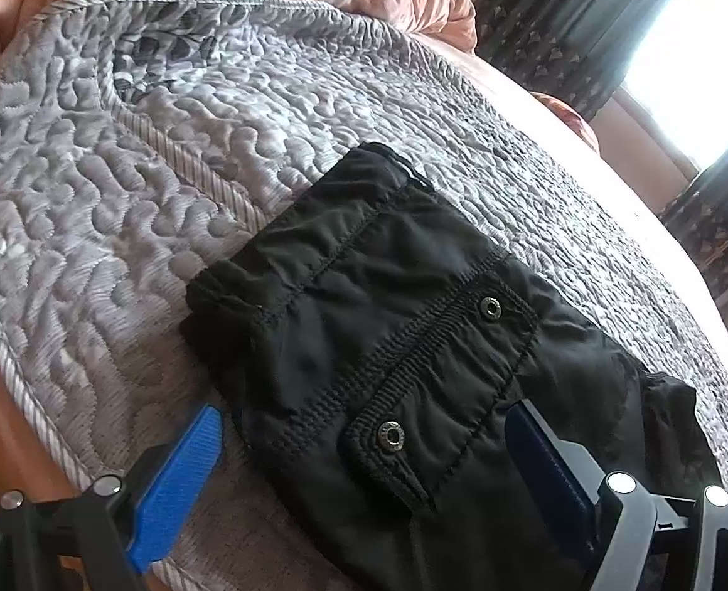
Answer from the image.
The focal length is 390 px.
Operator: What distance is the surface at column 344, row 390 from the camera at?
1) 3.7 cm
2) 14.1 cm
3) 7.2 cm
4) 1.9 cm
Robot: 2)
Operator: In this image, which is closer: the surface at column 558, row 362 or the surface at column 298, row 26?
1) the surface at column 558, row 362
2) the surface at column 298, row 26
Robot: 1)
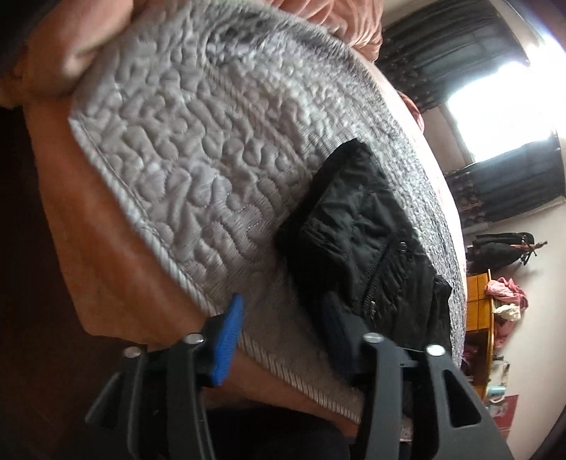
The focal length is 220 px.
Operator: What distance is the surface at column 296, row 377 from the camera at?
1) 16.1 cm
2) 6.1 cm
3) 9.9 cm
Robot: 1)
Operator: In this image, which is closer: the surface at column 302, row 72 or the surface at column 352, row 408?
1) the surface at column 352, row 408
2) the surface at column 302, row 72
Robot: 1)
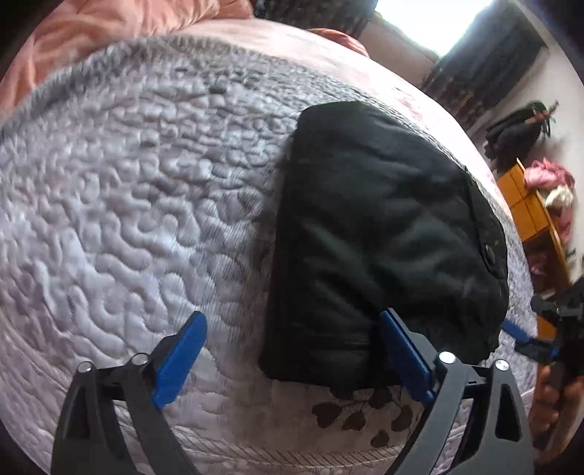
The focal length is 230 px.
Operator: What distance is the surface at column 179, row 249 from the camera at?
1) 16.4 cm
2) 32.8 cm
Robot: 1)
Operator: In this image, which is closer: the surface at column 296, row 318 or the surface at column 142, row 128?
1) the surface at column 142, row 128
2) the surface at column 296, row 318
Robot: 2)
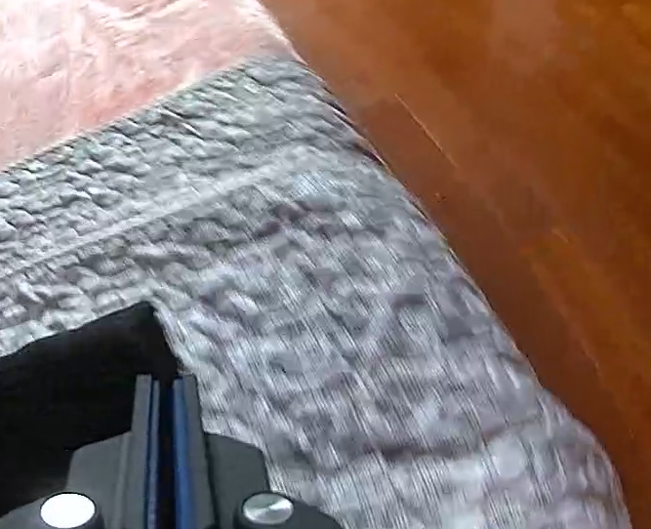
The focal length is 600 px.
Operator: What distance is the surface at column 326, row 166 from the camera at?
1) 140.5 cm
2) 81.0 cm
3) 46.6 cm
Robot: 3)
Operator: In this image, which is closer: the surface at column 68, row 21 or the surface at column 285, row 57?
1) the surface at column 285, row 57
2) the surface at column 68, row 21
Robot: 1)
